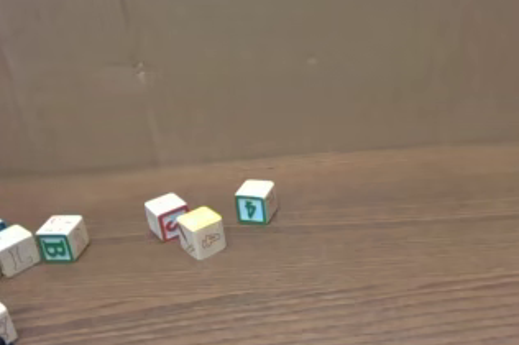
Input: If the green-edged cube @ 257,194 is nudged a bit to the left in the camera view, does the horizontal gap between it and the pale cube @ 12,243 shrink?
Output: yes
Input: If I exchange the positions of the pale cube @ 12,243 and the green-edged cube @ 257,194, which way does the pale cube @ 12,243 travel in this photo, right or left?
Output: right
